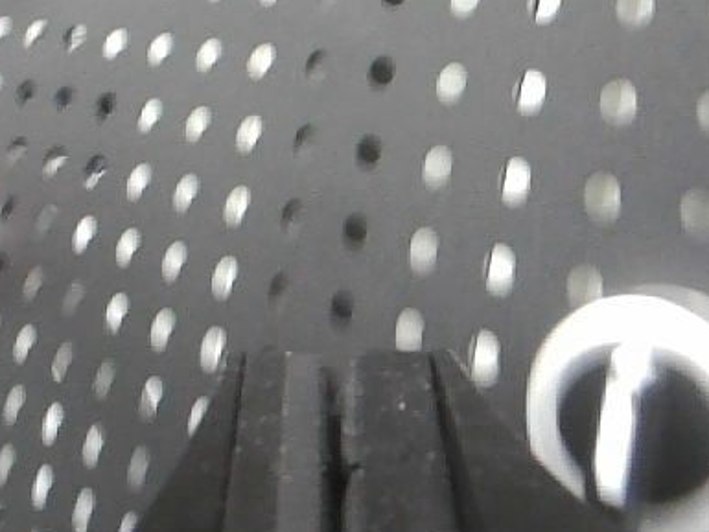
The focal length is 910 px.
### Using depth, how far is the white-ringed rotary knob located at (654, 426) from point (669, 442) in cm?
around 0.6 centimeters

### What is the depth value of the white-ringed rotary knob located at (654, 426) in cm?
around 14.0 centimeters

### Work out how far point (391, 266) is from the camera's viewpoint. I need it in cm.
around 19.0 centimeters

